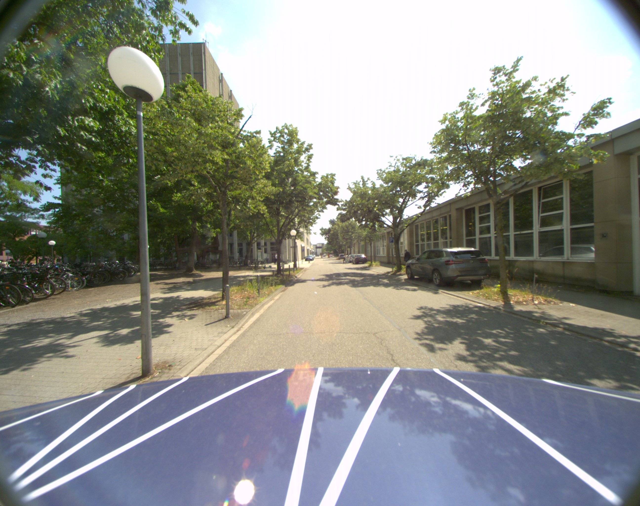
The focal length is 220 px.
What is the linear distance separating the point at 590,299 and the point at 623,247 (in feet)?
5.62

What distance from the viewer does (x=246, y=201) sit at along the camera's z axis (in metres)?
8.87

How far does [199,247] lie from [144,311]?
21.2 meters

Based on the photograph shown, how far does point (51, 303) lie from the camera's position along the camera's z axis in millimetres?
7701

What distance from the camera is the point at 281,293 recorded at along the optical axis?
10.2 m

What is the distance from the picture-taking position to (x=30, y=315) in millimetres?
6312

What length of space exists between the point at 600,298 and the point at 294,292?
34.0 feet

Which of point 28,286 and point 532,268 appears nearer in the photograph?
point 28,286

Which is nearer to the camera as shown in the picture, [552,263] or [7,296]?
[7,296]

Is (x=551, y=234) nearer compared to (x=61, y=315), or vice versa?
(x=61, y=315)

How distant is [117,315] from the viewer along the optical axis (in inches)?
244

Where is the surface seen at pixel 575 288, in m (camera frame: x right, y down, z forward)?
(8.93, 1.15, 7.90)

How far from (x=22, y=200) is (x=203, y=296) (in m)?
21.3

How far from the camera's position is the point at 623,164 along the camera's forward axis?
21.3 ft

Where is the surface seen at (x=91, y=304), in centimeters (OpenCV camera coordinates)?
(-776, 165, 760)

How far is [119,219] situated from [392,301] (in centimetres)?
2859

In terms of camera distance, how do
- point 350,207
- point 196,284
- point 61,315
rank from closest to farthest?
1. point 61,315
2. point 196,284
3. point 350,207

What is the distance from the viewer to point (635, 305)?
20.4 feet

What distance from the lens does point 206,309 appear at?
660cm

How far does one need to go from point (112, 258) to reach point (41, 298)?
191 ft

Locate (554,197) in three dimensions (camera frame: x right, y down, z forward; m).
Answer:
(9.18, -2.29, 8.84)

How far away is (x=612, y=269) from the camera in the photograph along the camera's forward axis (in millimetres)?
6615

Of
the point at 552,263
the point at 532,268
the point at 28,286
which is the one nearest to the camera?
the point at 28,286
